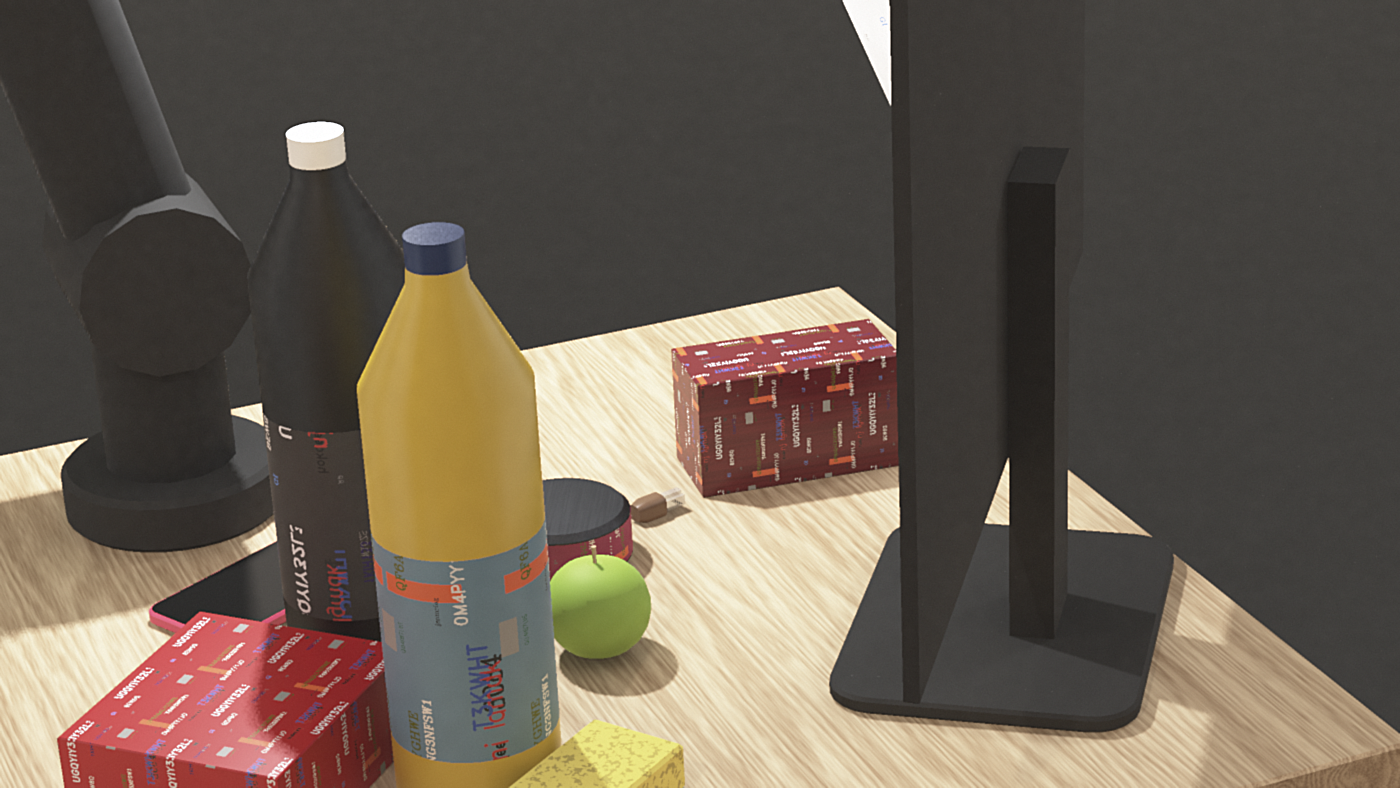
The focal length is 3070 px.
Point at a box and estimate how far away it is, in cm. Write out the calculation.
Location: (238, 713)
Opposite edges: (100, 700), (387, 700)
Apparent size = 387 - 100 = 287 px
True size ≈ 14.9 cm
Distance = focal length * true size / apparent size = 3070 * 14.9 / 287 = 159.4 cm
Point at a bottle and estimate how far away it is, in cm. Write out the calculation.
Location: (313, 374)
Opposite edges: (303, 628), (335, 124)
Apparent size = sqrt((335 - 303)^2 + (628 - 124)^2) = 505 px
True size ≈ 28.8 cm
Distance = focal length * true size / apparent size = 3070 * 28.8 / 505 = 175.1 cm
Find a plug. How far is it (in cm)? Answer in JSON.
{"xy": [656, 505], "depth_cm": 188.1}
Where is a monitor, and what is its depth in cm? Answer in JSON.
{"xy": [993, 396], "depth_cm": 161.1}
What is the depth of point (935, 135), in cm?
138.9
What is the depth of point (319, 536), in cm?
168.3
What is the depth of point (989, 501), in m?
1.620
